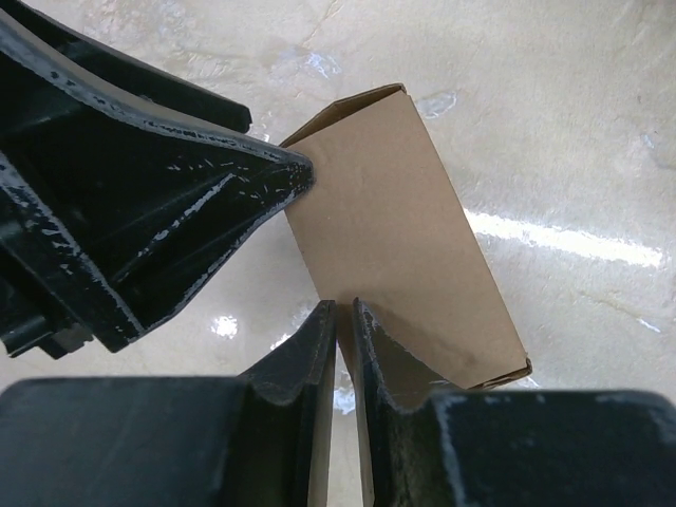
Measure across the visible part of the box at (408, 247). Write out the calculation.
Real size ≈ 5.9 cm
Endpoints: (317, 288), (467, 222)
Apparent size = √((467 − 317)² + (288 − 222)²) = 164 px
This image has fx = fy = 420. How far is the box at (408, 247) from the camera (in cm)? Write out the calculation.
Distance from the camera = focal length × real size / apparent size = 420 × 5.9 / 164 = 15.1 cm
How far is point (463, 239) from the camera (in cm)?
14.5
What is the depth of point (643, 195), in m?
0.22
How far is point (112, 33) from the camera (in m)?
0.30
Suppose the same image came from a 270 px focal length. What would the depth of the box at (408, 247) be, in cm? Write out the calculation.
Distance from the camera = focal length × real size / apparent size = 270 × 5.9 / 164 = 9.7 cm
